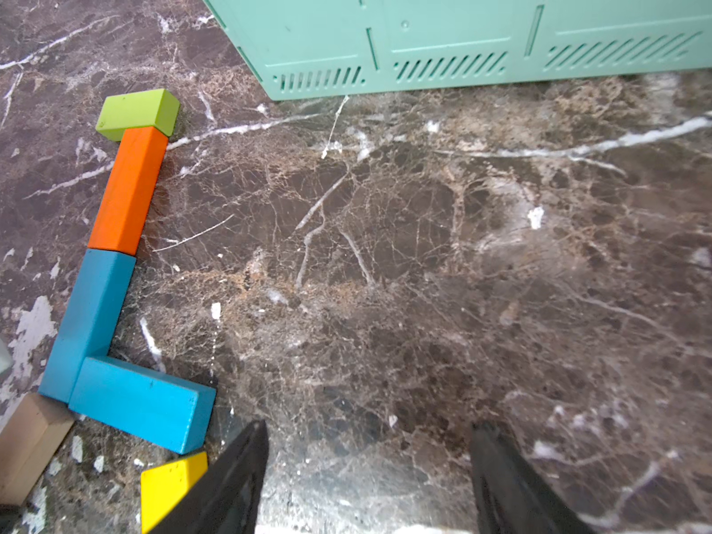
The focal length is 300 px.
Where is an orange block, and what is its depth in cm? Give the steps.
Position in the image: (116, 234)
Opposite edges: (111, 250), (147, 127)
Apparent size = sqrt((147 - 111)**2 + (250 - 127)**2) = 128 px
Real size ~ 8.8 cm
Distance = focal length * real size / apparent size = 300 * 8.8 / 128 = 20.6 cm
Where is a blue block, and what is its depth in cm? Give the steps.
Position in the image: (86, 330)
Opposite edges: (63, 317), (113, 334)
Apparent size = sqrt((113 - 63)**2 + (334 - 317)**2) = 53 px
Real size ~ 3.3 cm
Distance = focal length * real size / apparent size = 300 * 3.3 / 53 = 18.7 cm
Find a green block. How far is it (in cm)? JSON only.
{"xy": [148, 108], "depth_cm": 22.4}
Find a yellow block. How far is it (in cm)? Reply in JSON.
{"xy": [169, 481], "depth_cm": 15.3}
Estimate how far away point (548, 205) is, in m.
0.152
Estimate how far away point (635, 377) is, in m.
0.127
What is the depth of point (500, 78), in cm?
16.9
